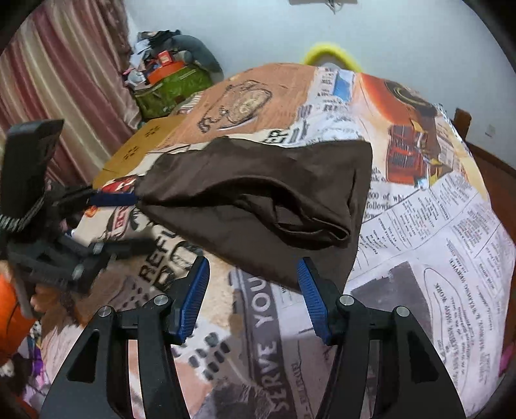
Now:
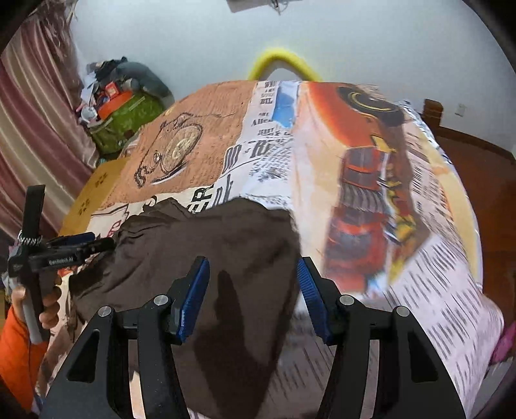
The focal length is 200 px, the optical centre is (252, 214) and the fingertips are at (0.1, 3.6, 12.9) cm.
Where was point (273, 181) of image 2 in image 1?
[346, 123]
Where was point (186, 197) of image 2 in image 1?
[262, 135]
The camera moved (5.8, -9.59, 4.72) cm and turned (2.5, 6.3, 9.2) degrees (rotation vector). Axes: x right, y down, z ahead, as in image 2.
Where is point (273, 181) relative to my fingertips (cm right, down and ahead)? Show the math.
In image 1: (346, 123)
Lens distortion: too large to triangulate
Depth: about 19.4 cm
Right of the camera = (x - centre x) * depth / focal length = (273 - 252) * 19.4 / 200 = 2.0 cm
Down from the camera = (y - centre y) * depth / focal length = (181 - 214) * 19.4 / 200 = -3.2 cm
Offset = (right, down, depth) - fingertips = (2.0, -3.2, 19.4) - (0.1, 3.6, 12.9) = (1.9, -6.8, 6.5) cm
Between the fingers? no
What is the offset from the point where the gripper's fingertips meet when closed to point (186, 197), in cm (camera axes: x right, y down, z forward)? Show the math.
In image 1: (262, 135)
Lens distortion: too large to triangulate
Depth: about 28.8 cm
Right of the camera: about -9.9 cm
Down from the camera: about -2.6 cm
Offset = (right, down, depth) - fingertips = (-9.9, -2.6, 28.8) - (0.1, 3.6, 12.9) = (-10.0, -6.2, 15.9) cm
Between the fingers? no
